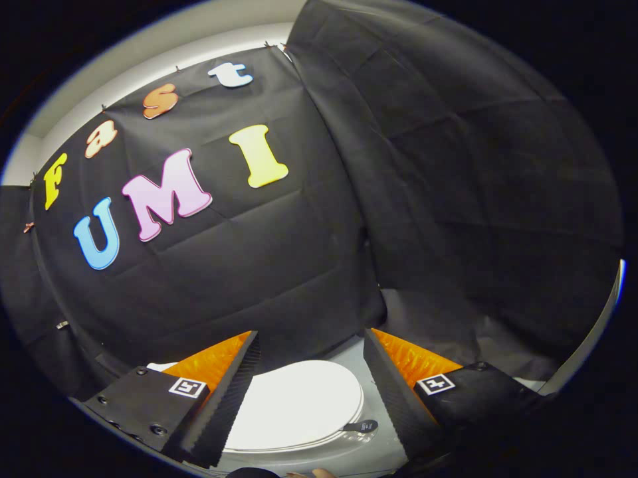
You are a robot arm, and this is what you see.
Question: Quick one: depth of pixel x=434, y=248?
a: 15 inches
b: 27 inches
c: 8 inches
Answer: b

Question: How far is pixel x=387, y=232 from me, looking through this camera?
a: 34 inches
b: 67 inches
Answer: a

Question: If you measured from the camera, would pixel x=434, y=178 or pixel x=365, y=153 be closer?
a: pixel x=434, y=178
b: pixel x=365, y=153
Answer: a

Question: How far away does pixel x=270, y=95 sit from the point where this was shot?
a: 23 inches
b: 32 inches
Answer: b

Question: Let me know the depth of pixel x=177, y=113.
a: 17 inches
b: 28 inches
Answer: b

